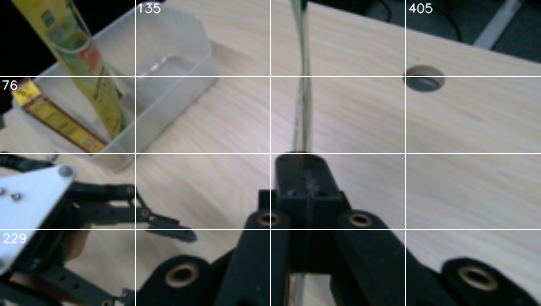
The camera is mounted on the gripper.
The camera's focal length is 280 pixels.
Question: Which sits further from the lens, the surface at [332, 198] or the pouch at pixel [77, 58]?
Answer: The pouch at pixel [77, 58] is further away.

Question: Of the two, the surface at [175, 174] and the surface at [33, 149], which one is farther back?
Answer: Looks like the surface at [33, 149].

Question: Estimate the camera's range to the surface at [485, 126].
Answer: The camera is 30.2 cm from the surface at [485, 126].

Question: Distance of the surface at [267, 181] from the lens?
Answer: 32.0 cm, roughly.

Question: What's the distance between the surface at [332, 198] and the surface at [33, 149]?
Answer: Around 52.1 cm.

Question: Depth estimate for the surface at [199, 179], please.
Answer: Around 34.1 cm.

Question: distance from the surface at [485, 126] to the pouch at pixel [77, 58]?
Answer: roughly 44.9 cm

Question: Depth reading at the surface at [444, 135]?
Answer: Somewhere near 30.7 cm.

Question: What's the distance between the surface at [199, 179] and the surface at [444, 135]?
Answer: The distance is about 28.7 cm.

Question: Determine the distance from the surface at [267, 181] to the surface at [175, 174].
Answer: Straight line: 12.2 cm.

